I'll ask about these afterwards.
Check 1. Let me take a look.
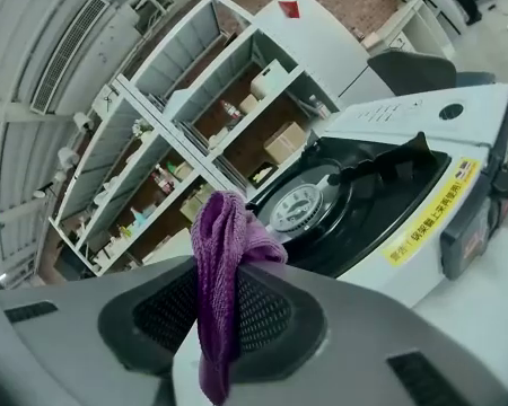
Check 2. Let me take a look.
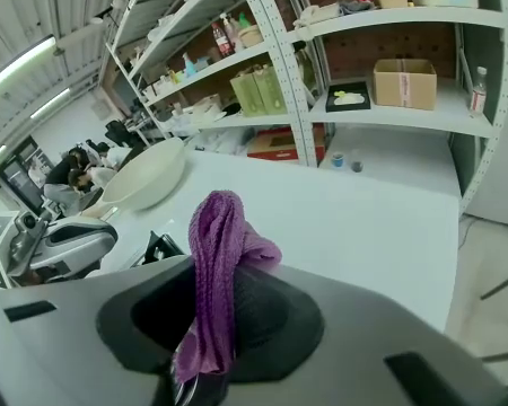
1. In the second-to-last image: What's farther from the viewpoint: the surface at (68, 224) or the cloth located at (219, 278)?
The surface at (68, 224)
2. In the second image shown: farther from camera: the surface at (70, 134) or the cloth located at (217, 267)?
The surface at (70, 134)
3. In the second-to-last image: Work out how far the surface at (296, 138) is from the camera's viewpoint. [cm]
About 115.7 centimetres
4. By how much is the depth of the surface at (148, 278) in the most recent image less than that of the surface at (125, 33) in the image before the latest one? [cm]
76.9 centimetres
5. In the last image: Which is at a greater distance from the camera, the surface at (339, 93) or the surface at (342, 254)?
The surface at (339, 93)
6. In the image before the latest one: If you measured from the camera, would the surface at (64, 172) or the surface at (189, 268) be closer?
The surface at (189, 268)
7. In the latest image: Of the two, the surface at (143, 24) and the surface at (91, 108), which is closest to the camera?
The surface at (143, 24)
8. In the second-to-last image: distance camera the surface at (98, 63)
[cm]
About 88.2 centimetres
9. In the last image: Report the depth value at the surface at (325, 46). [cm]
About 91.8 centimetres
